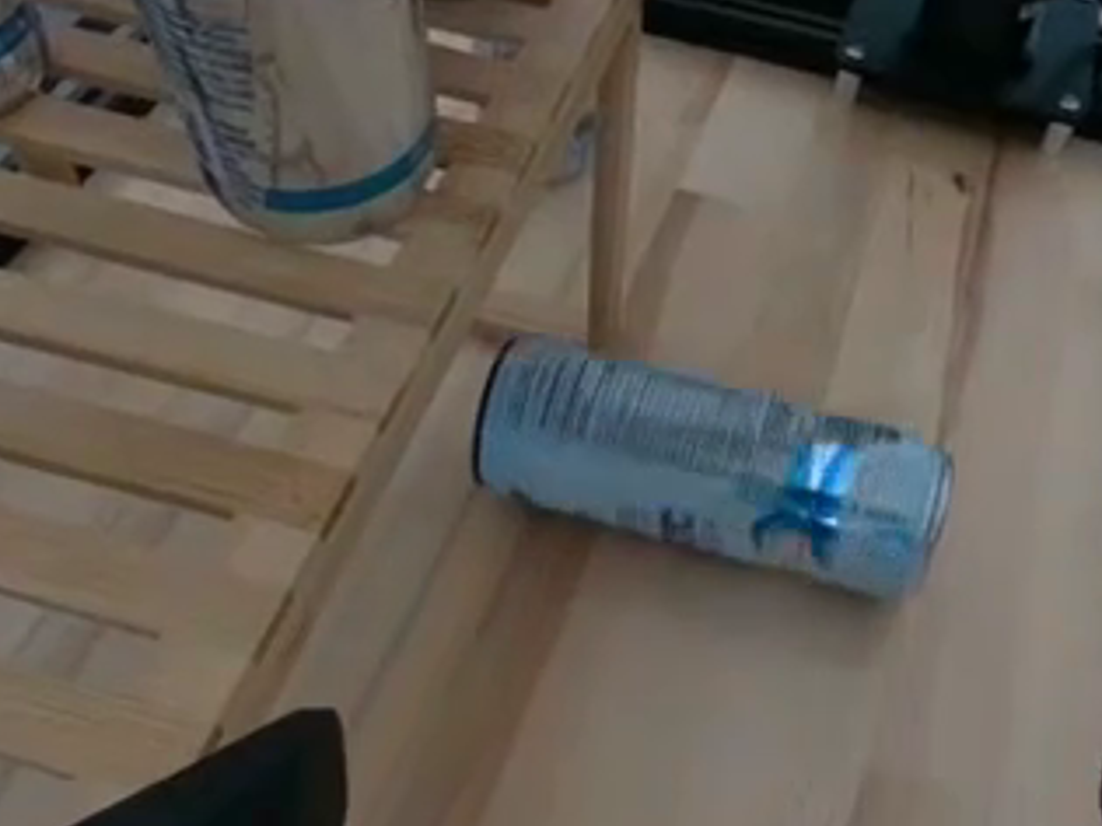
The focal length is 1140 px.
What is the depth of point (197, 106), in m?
0.22
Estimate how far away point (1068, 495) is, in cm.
44.2
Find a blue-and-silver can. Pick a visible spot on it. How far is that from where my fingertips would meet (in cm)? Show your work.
Where the fingertips would meet: pixel (756, 779), depth ≈ 11.0 cm
Blue-and-silver can: pixel (281, 22), depth ≈ 19.6 cm
Ahead = object depth − fingertip depth = 19.6 − 11.0 = 8.6 cm
Right of the fingertips ≈ -7.4 cm
Down from the fingertips ≈ -11.6 cm
Total distance = √(ahead² + right² + down²) = √(8.6² + (-7.4)² + (-11.6)²) = 16.2 cm
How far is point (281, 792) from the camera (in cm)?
8.9
